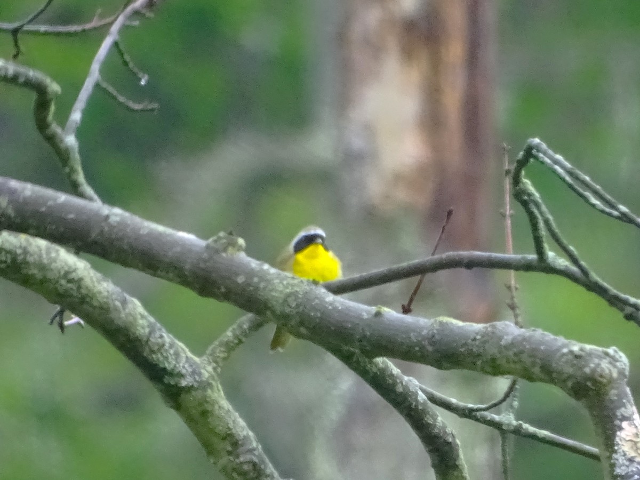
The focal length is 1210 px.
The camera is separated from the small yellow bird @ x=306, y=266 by 0.98m.
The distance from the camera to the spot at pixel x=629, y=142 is 1.31m.
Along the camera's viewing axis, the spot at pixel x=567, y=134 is 1.29m out.
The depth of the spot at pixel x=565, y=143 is 1.28m.
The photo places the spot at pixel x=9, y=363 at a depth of 1.26m.
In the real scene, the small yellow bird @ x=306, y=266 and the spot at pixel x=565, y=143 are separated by 0.42m, point to point.
